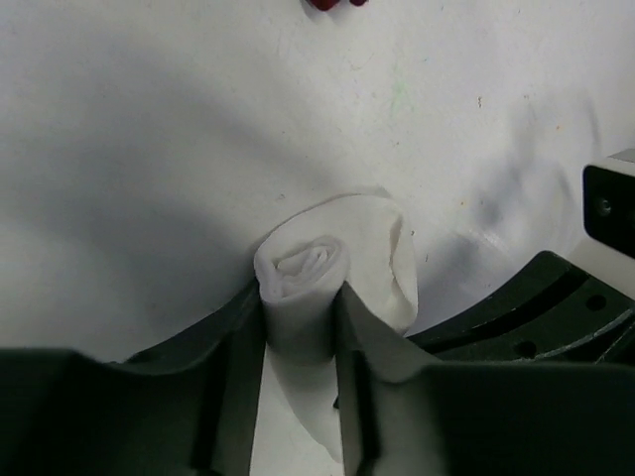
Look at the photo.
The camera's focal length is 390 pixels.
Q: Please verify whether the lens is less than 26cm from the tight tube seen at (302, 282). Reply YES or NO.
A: YES.
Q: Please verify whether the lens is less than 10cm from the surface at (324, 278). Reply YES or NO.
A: NO.
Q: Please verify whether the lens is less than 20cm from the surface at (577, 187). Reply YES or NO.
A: NO.
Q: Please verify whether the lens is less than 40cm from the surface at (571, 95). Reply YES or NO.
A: YES.
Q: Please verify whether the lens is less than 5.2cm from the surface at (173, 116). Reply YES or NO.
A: NO.
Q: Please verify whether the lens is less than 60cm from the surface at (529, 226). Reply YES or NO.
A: YES.
